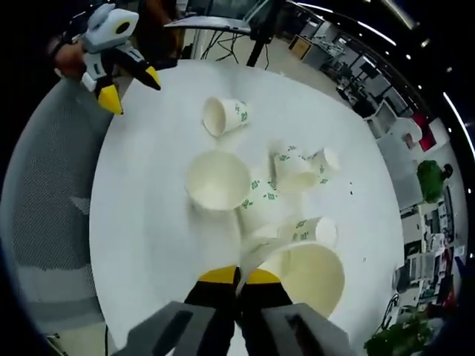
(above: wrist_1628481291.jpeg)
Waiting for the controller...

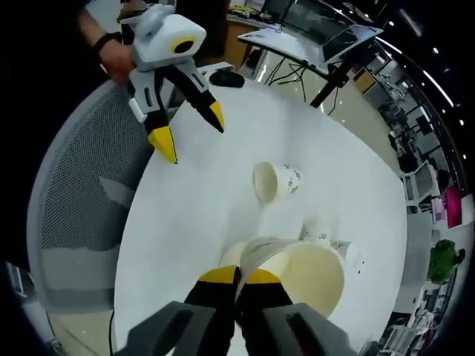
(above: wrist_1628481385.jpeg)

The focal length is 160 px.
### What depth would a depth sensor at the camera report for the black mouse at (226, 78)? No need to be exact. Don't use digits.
three hundred fifty-three millimetres

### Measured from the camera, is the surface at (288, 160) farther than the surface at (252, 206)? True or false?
true

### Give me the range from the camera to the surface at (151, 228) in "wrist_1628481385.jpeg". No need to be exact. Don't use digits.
two hundred forty-one millimetres

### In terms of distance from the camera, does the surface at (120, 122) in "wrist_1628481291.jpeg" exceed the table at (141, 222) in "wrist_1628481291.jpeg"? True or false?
true

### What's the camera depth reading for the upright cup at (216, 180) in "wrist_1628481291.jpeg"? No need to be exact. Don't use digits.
one hundred seventy-six millimetres

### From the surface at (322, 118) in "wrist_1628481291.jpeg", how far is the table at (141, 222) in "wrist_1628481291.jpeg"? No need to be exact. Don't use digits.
six hundred six millimetres

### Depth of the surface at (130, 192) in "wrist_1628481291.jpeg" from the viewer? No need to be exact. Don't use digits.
two hundred five millimetres

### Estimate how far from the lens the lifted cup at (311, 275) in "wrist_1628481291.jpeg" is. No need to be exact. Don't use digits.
one hundred twenty-one millimetres

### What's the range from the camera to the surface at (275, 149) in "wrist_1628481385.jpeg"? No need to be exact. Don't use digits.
three hundred forty-six millimetres

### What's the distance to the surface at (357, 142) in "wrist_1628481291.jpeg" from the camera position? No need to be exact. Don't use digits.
five hundred thirteen millimetres

